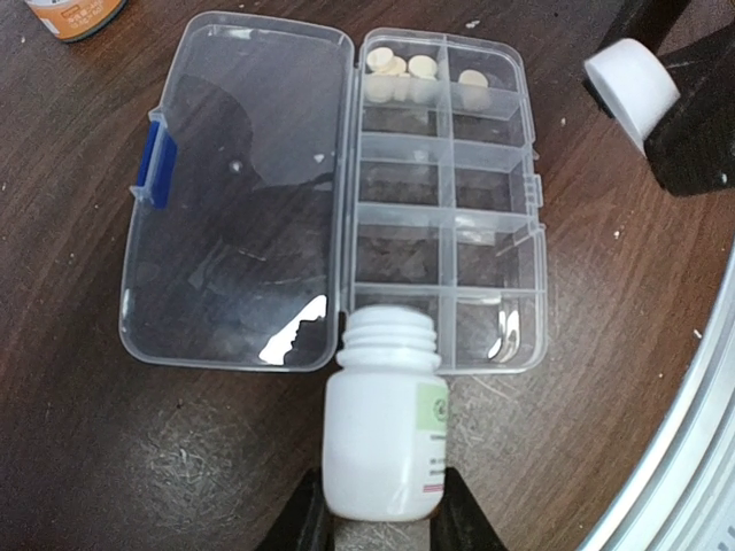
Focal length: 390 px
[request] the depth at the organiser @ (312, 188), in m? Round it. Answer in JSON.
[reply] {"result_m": 0.14}
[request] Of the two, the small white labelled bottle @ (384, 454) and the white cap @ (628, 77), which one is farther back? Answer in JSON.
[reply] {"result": "small white labelled bottle"}
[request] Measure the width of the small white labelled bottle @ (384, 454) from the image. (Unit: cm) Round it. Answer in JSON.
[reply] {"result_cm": 3}
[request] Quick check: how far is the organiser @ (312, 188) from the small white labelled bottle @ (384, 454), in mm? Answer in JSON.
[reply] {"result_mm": 97}
